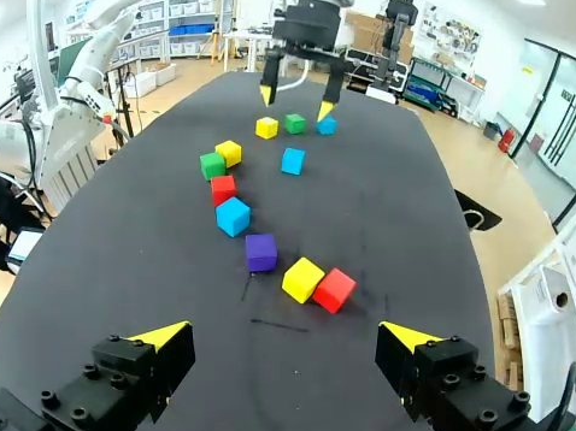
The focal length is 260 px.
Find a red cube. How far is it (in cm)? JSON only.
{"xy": [333, 290], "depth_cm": 24.4}
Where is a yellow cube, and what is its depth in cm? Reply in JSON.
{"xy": [304, 276], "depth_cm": 25.0}
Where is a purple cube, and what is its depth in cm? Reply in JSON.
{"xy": [260, 244], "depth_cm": 26.7}
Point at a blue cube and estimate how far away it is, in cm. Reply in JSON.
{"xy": [231, 212], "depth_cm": 29.1}
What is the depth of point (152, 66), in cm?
244.8
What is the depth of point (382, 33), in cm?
251.6
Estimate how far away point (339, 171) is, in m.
0.42
